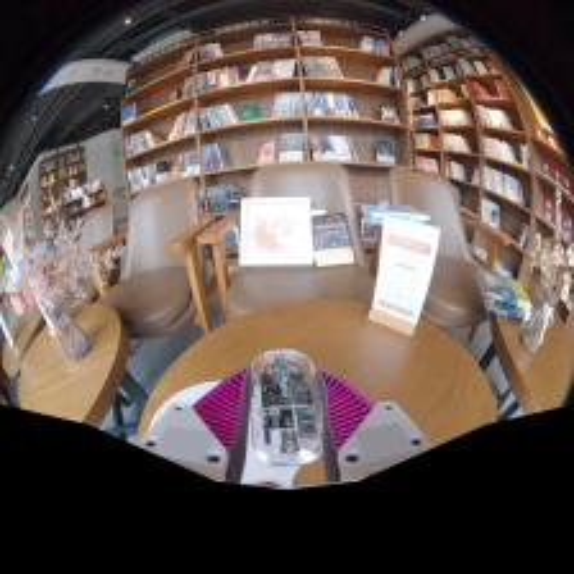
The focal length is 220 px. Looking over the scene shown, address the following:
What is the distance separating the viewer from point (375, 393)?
304 millimetres

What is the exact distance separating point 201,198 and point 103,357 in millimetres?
1755

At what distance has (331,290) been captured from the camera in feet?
2.396

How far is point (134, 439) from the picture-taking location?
1.969 ft

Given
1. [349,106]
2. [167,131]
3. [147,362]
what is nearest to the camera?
[147,362]

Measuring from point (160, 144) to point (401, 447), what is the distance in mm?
2215

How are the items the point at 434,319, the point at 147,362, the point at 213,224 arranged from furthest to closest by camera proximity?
the point at 147,362
the point at 213,224
the point at 434,319

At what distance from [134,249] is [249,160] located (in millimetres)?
1379

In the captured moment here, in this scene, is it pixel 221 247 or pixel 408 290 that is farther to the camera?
pixel 221 247

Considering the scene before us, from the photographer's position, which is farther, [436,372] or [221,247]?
[221,247]

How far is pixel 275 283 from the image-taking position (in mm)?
794

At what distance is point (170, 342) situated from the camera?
46.61 inches

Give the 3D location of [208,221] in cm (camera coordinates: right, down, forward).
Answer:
(-32.9, -27.0, 87.6)

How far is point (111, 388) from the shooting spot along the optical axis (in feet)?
1.048

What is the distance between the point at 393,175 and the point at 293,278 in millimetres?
681

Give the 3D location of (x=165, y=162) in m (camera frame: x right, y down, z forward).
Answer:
(-1.169, -1.183, 1.668)

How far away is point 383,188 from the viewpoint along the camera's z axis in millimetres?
1909

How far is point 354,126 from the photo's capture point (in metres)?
1.575

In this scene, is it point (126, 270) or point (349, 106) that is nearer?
point (126, 270)

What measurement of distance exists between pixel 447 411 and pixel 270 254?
811mm

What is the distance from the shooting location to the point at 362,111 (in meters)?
1.496

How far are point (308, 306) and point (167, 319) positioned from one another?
20.08 inches

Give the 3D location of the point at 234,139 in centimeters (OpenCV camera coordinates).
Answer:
(-48.7, -135.3, 170.9)
